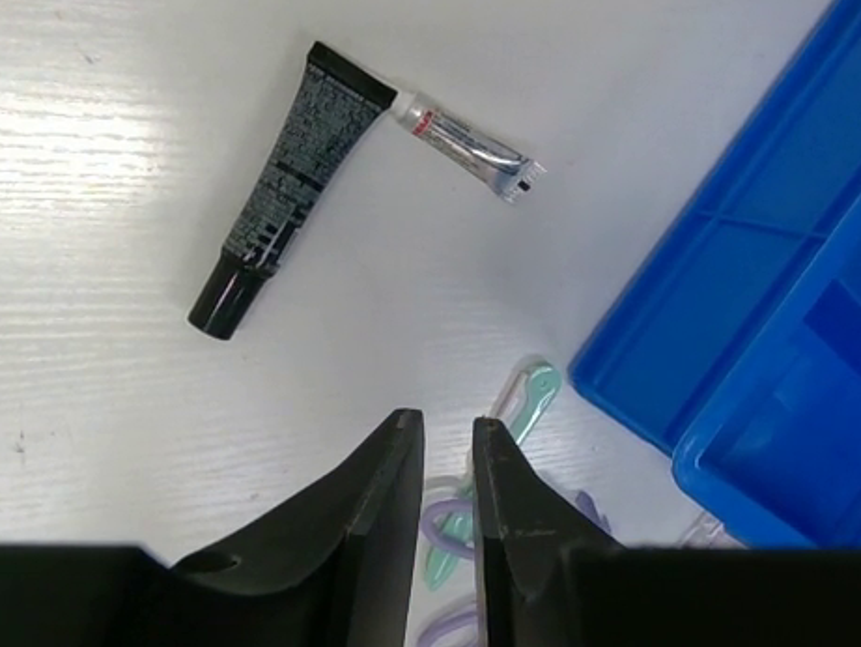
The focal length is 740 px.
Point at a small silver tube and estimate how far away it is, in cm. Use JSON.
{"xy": [469, 144], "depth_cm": 25.6}
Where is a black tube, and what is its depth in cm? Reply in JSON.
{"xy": [290, 187], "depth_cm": 22.9}
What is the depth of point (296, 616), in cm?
5.1
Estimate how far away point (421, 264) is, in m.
0.265
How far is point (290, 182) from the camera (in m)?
0.228
